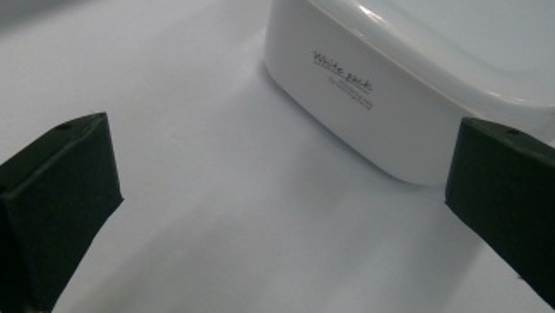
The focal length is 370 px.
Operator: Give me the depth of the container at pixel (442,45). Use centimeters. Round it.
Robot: 11cm, roughly.
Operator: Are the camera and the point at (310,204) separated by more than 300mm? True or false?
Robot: false
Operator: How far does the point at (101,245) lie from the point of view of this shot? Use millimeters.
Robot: 125mm.
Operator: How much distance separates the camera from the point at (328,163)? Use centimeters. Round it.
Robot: It's roughly 16cm from the lens.
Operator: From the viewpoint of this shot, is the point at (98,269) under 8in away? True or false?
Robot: true
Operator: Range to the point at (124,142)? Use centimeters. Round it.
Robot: That's 15cm.
